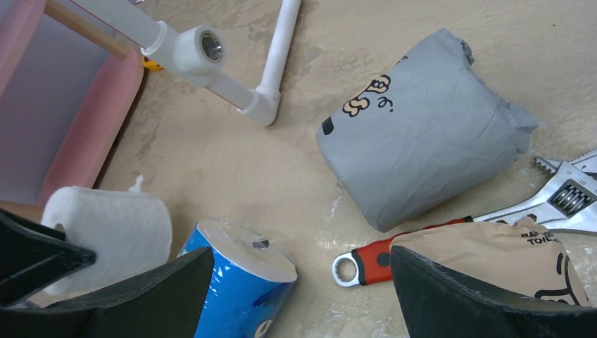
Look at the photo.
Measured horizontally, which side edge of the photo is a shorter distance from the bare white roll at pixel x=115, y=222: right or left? left
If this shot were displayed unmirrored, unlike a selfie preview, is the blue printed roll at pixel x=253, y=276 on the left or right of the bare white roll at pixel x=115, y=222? right
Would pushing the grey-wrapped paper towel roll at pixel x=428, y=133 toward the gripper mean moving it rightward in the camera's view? no
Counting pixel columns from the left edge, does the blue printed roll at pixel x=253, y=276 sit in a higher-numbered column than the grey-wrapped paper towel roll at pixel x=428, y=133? no
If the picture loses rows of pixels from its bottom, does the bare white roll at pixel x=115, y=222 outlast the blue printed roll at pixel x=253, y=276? yes
